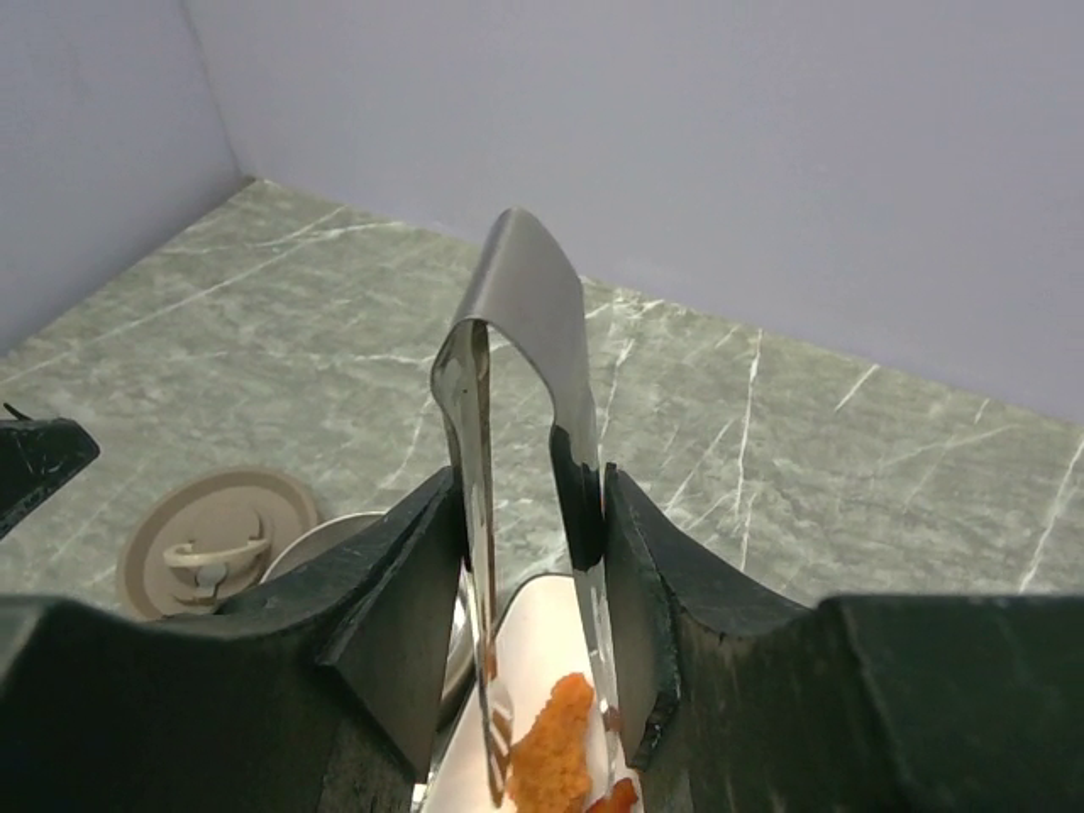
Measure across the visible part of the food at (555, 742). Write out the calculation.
True size: about 3.1 cm
Opposite edges: (520, 741), (585, 744)
Apparent size = sqrt((585 - 520)^2 + (744 - 741)^2) = 65 px
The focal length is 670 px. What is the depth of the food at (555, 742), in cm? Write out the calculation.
Depth = focal length * true size / apparent size = 670 * 3.1 / 65 = 32.0 cm
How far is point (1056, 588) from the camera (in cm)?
39.4
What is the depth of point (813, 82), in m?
0.42
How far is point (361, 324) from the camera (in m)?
0.55
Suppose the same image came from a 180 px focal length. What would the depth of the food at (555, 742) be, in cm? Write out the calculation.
Depth = focal length * true size / apparent size = 180 * 3.1 / 65 = 8.6 cm
